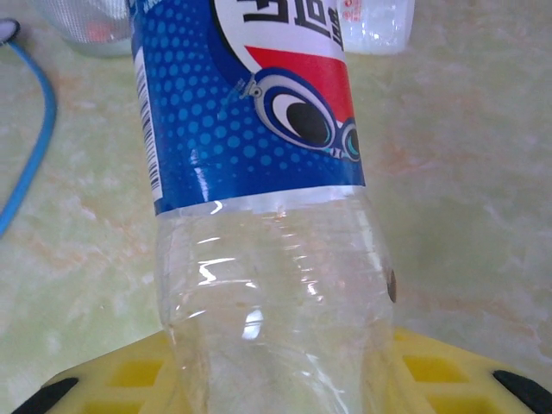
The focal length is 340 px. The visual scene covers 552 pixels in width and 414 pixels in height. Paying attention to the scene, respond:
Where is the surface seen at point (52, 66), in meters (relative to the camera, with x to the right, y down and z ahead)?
(-0.244, -0.152, 0.358)

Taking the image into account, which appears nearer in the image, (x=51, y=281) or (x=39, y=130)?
(x=51, y=281)

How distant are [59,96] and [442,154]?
35.9 cm

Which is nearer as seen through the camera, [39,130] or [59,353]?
[59,353]

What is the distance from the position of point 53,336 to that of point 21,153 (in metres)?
0.182

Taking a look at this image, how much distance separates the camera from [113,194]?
0.894 feet

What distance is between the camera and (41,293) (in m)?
0.246

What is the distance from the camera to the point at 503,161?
228mm

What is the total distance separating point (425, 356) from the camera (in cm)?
7.0

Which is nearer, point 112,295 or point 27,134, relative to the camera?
point 112,295

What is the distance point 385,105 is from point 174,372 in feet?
0.818

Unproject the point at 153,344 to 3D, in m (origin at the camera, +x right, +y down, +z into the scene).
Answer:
(-0.029, 0.032, 0.078)

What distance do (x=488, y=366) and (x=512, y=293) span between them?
16.2 centimetres

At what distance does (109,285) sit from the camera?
23.9cm

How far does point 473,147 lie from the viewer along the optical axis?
0.235 meters

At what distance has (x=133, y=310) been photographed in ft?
0.750

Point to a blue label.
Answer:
(250,103)

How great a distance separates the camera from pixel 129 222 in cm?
25.9
